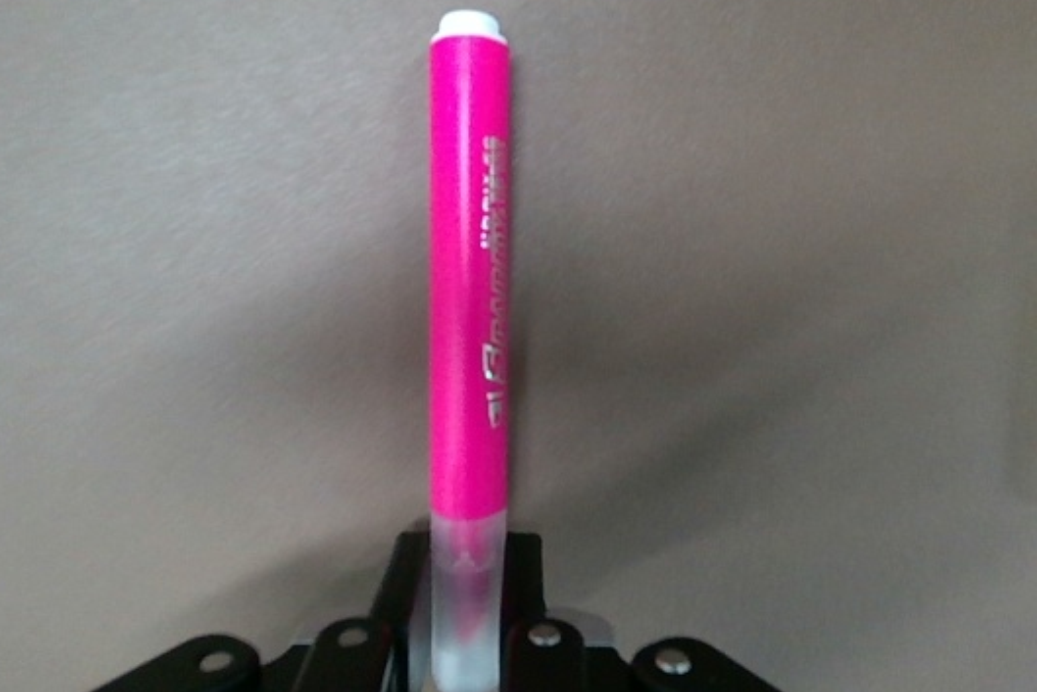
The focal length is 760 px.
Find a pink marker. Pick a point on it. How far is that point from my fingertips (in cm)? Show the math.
Where the fingertips would meet: at (466, 579), depth ~ 16.4 cm
Pink marker: at (471, 67), depth ~ 13.4 cm
Ahead = object depth - fingertip depth = 13.4 - 16.4 = -3.0 cm
Right of the fingertips ~ 0.3 cm
Down from the fingertips ~ -10.2 cm
Distance = sqrt(ahead**2 + right**2 + down**2) = sqrt((-3.0)**2 + 0.3**2 + (-10.2)**2) = 10.6 cm
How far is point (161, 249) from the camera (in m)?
0.148
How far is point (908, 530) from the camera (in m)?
0.173
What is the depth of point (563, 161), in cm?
15.5
